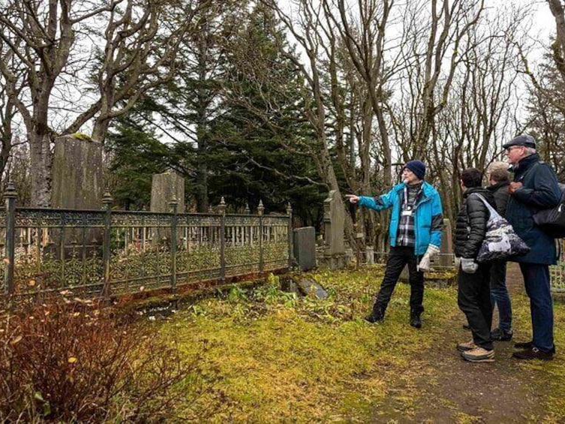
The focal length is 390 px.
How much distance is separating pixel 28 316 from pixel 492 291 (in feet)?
15.1

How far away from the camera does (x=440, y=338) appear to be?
15.0 feet

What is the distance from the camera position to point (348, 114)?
19.0m

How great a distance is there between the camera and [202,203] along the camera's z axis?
20.5 metres

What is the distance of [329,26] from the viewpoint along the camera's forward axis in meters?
11.9

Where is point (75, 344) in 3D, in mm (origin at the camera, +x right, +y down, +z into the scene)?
(-1192, 761, 2260)

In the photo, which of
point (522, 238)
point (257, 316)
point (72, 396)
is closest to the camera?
point (72, 396)

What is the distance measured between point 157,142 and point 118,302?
1555cm

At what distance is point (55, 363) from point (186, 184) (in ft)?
59.6

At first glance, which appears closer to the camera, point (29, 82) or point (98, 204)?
point (98, 204)

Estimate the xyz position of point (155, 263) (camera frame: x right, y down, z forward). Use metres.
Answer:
(-1.81, 0.74, 5.57)

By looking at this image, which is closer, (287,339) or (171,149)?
(287,339)

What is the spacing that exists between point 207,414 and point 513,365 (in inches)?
113

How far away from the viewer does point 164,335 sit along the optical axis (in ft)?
14.6

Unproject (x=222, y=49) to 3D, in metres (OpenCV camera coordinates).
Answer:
(-2.25, -6.11, 14.66)

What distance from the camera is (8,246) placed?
4143 mm

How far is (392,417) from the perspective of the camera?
8.63 ft

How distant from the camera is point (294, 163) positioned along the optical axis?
2143cm

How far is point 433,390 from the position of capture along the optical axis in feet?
10.1

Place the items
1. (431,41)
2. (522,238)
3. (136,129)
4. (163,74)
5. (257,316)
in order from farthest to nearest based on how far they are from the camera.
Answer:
(136,129)
(163,74)
(431,41)
(257,316)
(522,238)

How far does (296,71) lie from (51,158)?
385 inches

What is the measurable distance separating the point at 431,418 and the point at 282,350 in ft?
5.36

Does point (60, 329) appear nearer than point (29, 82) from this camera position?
Yes
